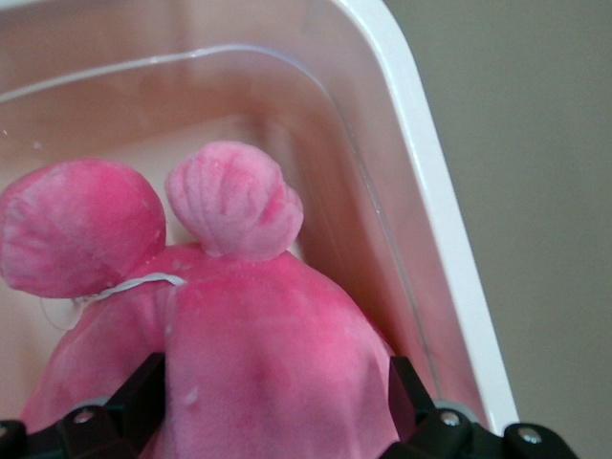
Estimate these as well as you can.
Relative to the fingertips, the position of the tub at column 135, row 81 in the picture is higher.
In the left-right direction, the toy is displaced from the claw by 0.1 centimeters to the left.
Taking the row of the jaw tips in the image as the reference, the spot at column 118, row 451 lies below it.
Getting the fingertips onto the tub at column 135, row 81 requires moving 7.4 centimeters to the left, 13.0 centimeters up and 3.3 centimeters forward.
